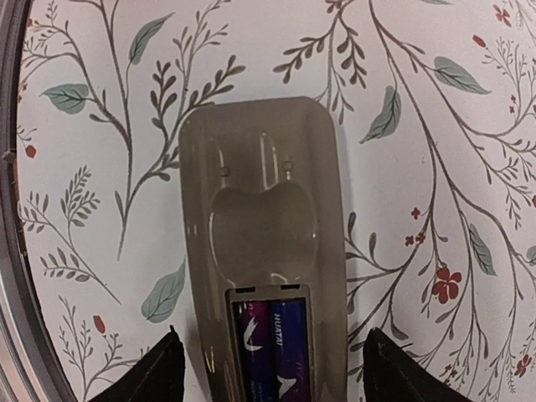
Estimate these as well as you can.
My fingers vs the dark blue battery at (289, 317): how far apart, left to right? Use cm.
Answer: 0.4 cm right
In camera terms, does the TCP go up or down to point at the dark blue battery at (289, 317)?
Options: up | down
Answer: up
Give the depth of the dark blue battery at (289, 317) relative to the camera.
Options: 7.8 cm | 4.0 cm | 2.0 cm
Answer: 7.8 cm
